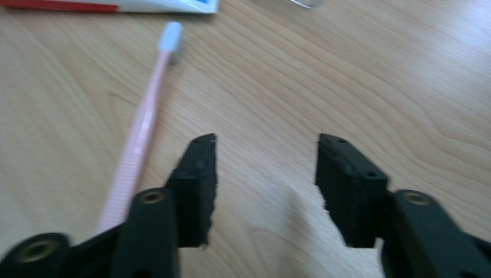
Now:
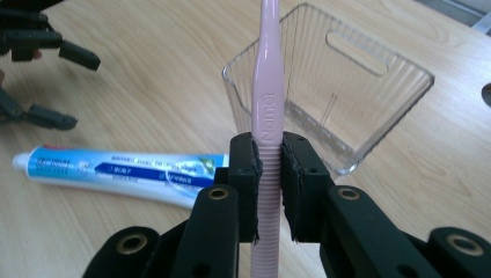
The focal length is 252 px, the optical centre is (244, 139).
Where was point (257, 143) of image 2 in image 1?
moved
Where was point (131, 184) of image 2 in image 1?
out of view
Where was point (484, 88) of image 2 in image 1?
out of view
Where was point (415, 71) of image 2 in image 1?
out of view
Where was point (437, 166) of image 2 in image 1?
out of view
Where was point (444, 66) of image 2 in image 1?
out of view
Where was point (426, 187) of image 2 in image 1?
out of view
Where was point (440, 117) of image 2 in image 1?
out of view
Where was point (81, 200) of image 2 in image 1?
[40, 23]
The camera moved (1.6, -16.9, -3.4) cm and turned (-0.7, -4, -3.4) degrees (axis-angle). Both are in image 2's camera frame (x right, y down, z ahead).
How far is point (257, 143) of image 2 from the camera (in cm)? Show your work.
Same point in image 1: it moved, so can't triangulate
Estimated depth ≈ 9.9 cm
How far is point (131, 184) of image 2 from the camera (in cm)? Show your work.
Same point in image 1: out of view, so can't triangulate
Estimated depth ≈ 22.9 cm
